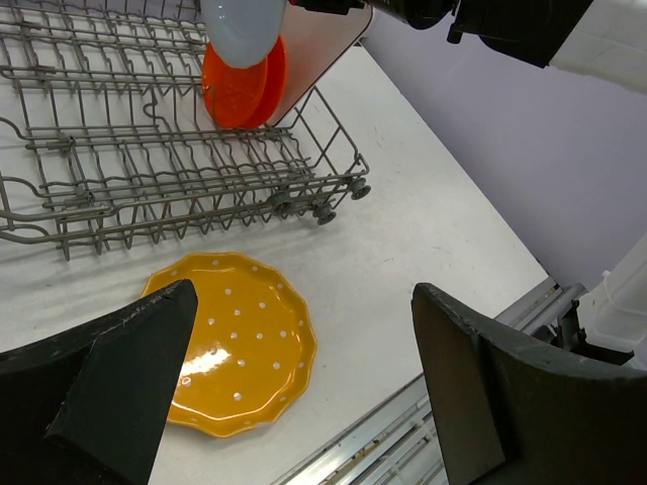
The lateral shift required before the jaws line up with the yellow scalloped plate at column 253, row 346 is 63mm to the left.
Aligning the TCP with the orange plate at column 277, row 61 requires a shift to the left.
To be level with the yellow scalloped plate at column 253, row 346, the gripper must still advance 105mm.
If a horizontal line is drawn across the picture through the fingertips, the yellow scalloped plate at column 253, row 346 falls below it.
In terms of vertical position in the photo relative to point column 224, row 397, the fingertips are further up.
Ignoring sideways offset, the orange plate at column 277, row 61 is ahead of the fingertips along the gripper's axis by 431mm.
